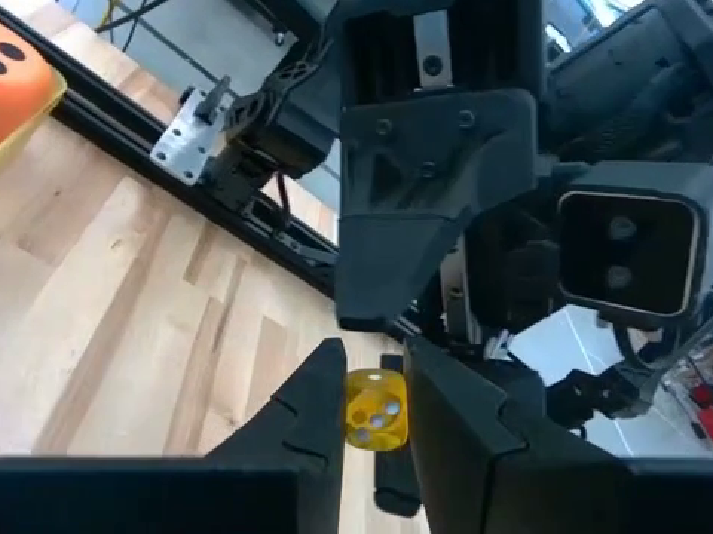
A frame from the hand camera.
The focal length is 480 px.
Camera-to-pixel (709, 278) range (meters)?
0.164
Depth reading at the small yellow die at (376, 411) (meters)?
0.099
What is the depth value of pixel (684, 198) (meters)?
0.150
